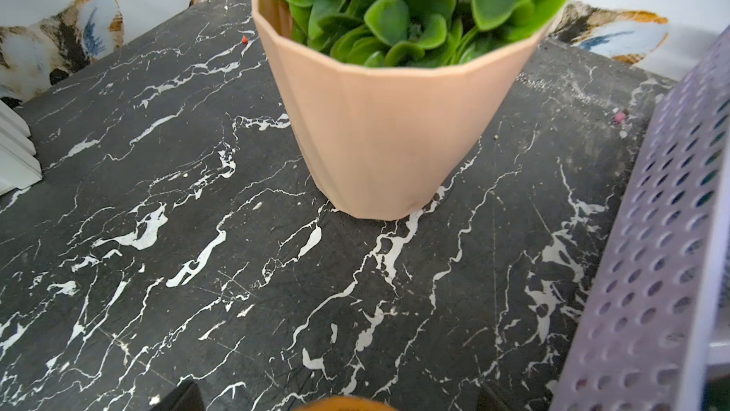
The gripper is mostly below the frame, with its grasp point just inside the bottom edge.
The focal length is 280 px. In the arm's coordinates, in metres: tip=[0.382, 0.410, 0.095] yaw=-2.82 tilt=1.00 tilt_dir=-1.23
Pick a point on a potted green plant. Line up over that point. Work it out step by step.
Potted green plant: pixel (383, 125)
Going straight down, the gripper lands at: (343, 401)
Error right in the picture ≈ 0.018 m
Error up in the picture ≈ 0.099 m
Picture right, in the arm's axes = (cos(yaw), sin(yaw)) = (cos(-2.82), sin(-2.82)) = (-0.949, -0.316)
Picture up, in the arm's axes = (-sin(yaw), cos(yaw)) = (0.316, -0.949)
Move = error right * picture right + error up * picture up = 0.018 * (-0.949, -0.316) + 0.099 * (0.316, -0.949) = (0.014, -0.100) m
Target = tip + move = (0.382, 0.410) + (0.014, -0.100) = (0.396, 0.310) m
Length of the move = sqrt(0.014^2 + (-0.100)^2) = 0.101 m
Lined up before the move (within 0.02 m)? 0.101 >= 0.02, so no
